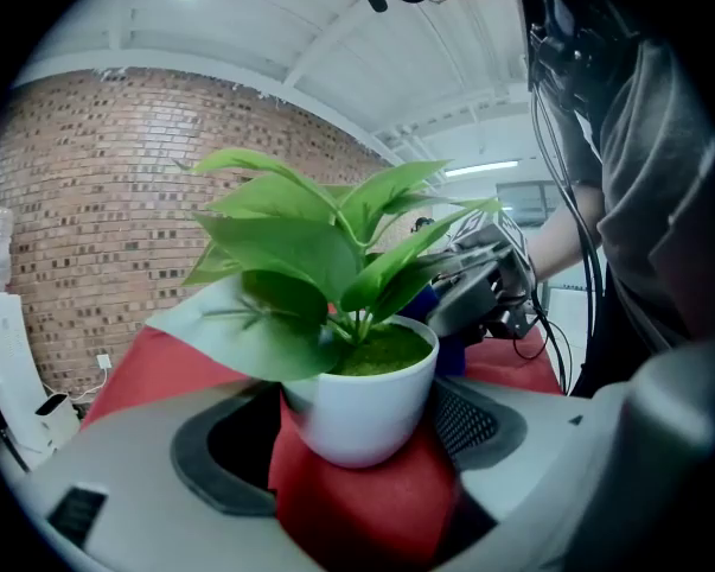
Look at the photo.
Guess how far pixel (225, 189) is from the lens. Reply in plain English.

The distance from the camera to pixel (225, 189) is 111.3 cm.

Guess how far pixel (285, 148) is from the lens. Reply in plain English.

The distance from the camera to pixel (285, 148) is 142.8 cm.

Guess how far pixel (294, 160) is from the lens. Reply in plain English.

The distance from the camera to pixel (294, 160) is 151.9 cm.

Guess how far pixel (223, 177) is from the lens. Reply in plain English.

The distance from the camera to pixel (223, 177) is 108.3 cm.

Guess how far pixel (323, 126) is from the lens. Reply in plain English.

The distance from the camera to pixel (323, 126) is 171.1 cm.

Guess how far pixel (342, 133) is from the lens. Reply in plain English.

The distance from the camera to pixel (342, 133) is 192.5 cm.

